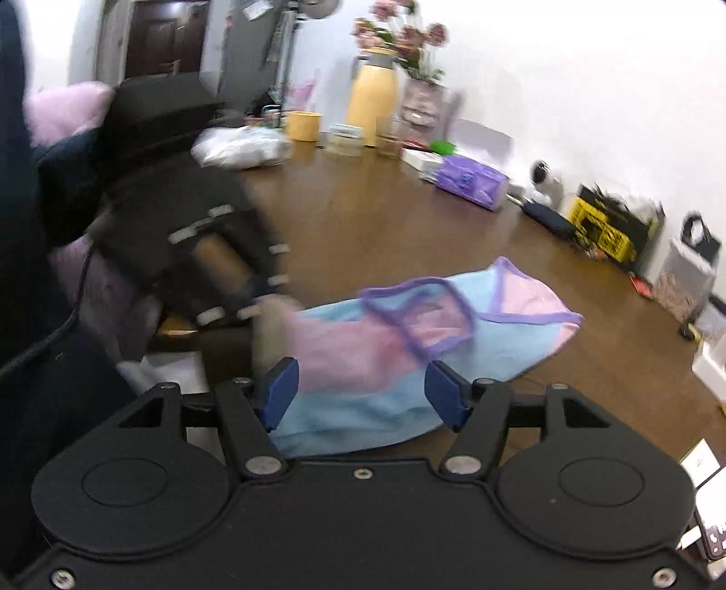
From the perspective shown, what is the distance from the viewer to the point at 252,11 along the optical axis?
7.714 feet

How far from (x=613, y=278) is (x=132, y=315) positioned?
914mm

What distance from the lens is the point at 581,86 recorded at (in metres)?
0.59

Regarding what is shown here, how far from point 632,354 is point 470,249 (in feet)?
0.88

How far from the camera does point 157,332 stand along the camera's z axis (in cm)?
61.6

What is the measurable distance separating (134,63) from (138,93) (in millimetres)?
5111

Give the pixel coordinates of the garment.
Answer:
(453, 327)

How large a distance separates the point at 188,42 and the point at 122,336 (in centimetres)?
463.1

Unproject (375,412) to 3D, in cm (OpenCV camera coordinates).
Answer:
(0.7, 7.6, 19.1)

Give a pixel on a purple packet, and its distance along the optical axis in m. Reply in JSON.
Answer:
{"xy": [472, 181], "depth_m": 0.635}

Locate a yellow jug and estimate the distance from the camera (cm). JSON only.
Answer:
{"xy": [372, 100], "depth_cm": 88.0}

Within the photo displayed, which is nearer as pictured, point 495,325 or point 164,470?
point 164,470

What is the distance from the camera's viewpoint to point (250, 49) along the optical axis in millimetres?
2560

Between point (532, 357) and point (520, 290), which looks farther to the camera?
point (520, 290)

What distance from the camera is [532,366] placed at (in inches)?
10.66

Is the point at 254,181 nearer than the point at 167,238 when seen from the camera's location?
No

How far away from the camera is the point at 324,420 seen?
18.0cm

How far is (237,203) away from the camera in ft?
0.75

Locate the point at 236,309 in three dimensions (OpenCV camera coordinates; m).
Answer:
(-0.074, 0.015, 0.188)

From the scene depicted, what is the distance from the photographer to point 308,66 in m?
2.13
